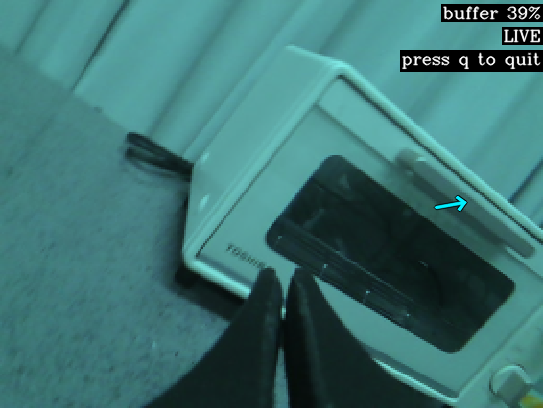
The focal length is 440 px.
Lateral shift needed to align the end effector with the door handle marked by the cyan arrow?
The sideways correction needed to align the end effector with the door handle marked by the cyan arrow is 14.7 cm right.
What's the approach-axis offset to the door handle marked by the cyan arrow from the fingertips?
The remaining forward travel before the fingers are even with the door handle marked by the cyan arrow is 22.5 cm.
